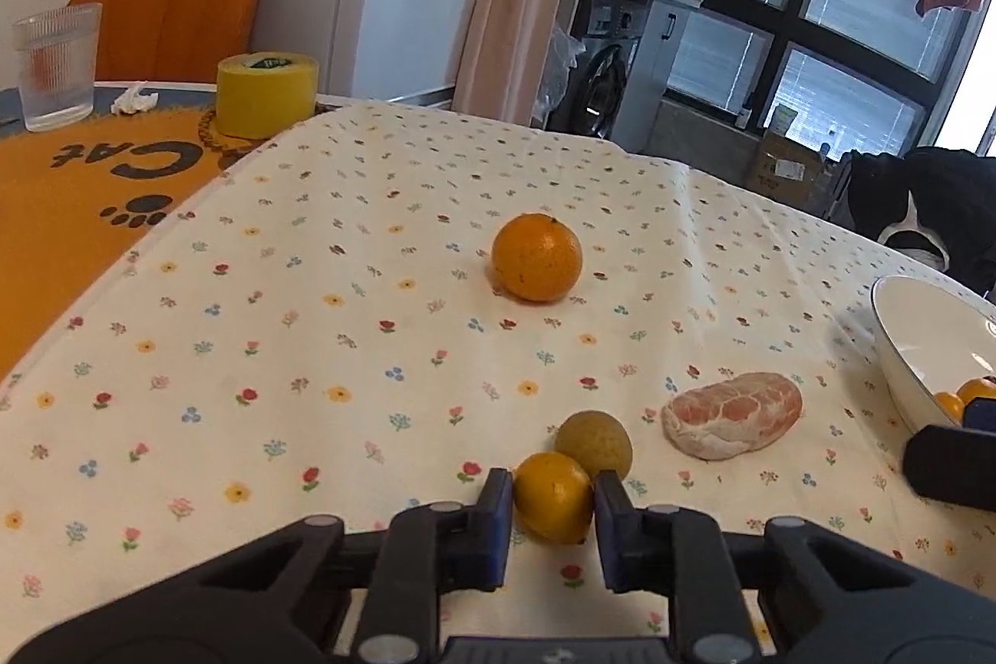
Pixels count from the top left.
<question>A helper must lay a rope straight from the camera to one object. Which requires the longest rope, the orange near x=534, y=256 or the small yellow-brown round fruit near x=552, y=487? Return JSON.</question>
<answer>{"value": "the orange"}</answer>
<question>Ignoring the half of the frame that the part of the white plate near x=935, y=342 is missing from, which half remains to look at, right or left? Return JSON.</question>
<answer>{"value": "right"}</answer>
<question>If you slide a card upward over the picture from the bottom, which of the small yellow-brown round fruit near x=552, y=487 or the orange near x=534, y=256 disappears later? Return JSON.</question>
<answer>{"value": "the orange"}</answer>
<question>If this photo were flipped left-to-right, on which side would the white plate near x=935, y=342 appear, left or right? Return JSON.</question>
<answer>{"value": "left"}</answer>
